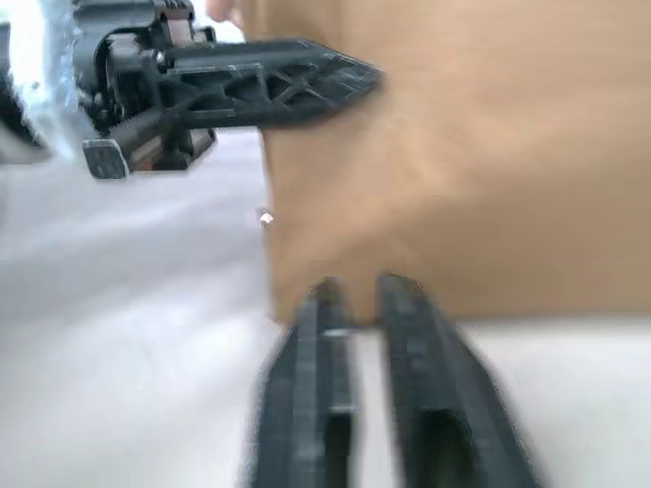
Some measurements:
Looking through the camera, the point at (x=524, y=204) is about 11.6 centimeters away.
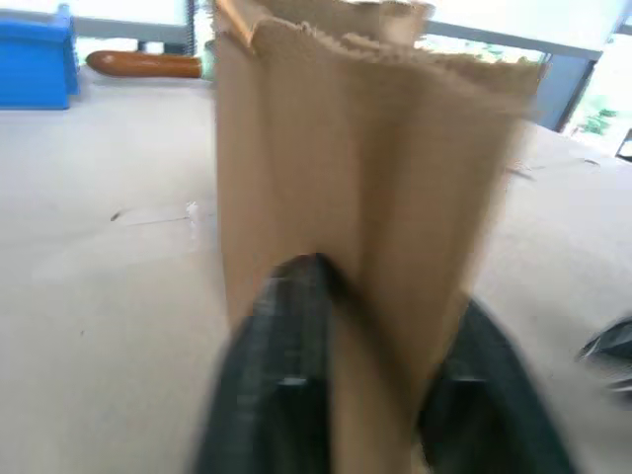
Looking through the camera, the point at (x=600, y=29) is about 99.3 centimeters away.
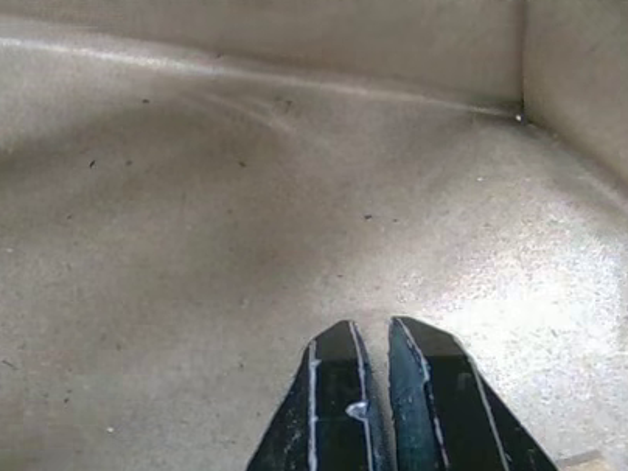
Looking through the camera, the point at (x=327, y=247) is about 11.6 centimeters away.
